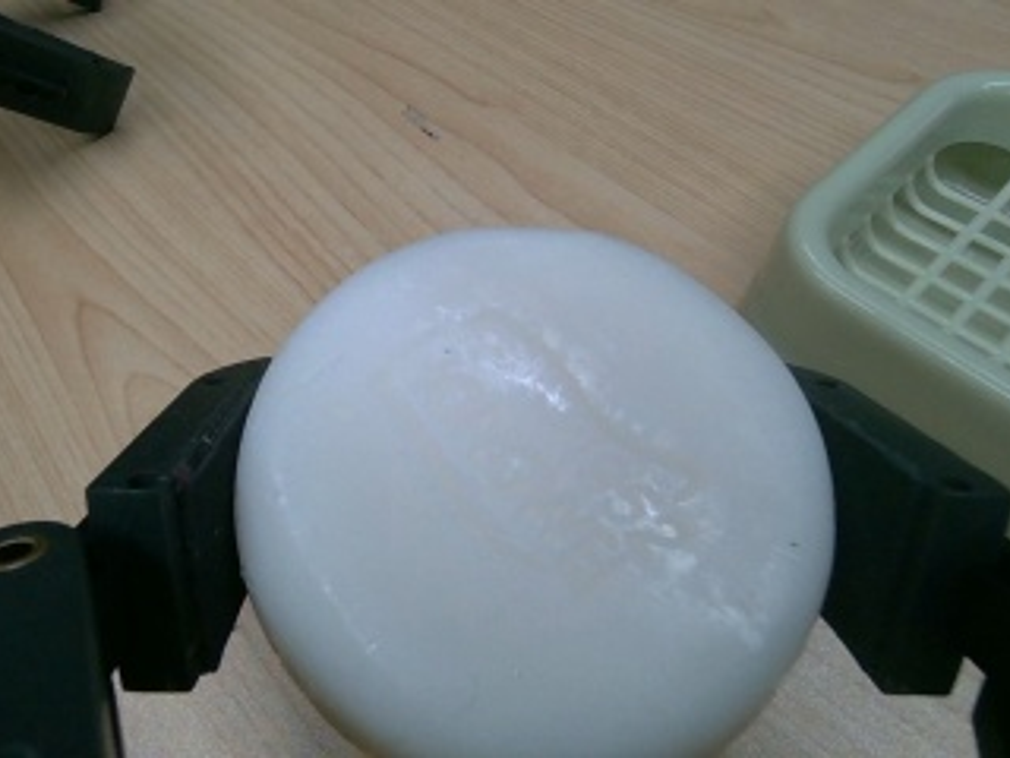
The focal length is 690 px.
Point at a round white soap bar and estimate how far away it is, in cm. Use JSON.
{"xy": [534, 481], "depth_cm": 6.8}
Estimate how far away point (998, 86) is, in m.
0.149
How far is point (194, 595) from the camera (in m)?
0.069
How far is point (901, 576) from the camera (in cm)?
6.9
